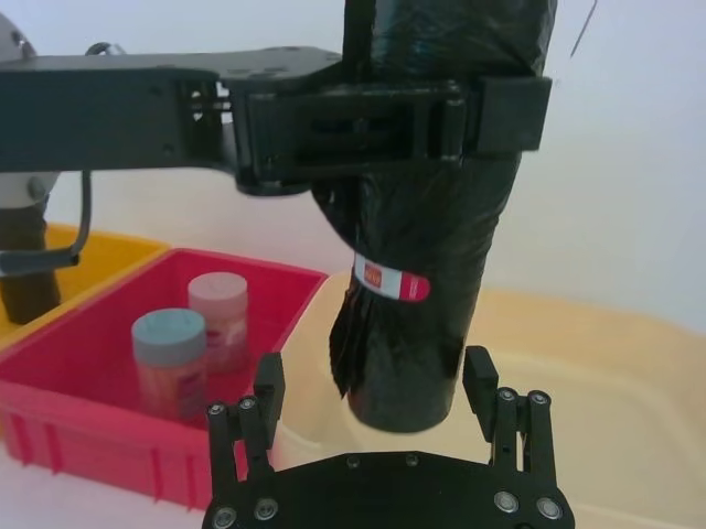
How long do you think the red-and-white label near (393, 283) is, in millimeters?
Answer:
I'd put the red-and-white label near (393, 283) at 28 mm.
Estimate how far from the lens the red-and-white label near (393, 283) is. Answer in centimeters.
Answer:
It's about 15 cm away.
